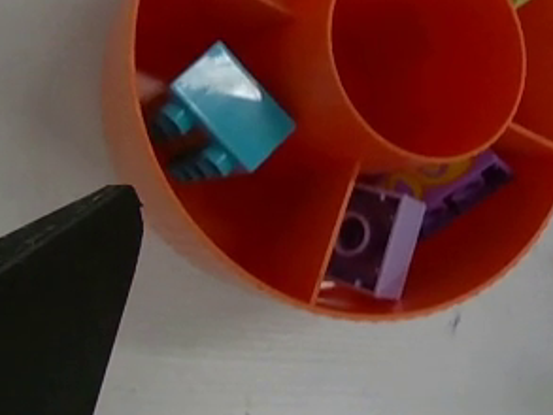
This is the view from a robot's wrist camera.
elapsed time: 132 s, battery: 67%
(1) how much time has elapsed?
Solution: 132 seconds
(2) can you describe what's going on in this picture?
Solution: a round orange container with divided sections sits on a pale, whitish surface, seen from above. a teal toy brick is in one section and a couple of purple ones are in another. a dark, blurry shape, probably part of the gripper, pokes in from the left.
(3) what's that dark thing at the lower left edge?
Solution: it looks like a black finger of the gripper.
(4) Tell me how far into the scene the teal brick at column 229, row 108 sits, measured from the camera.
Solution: 7.8 inches
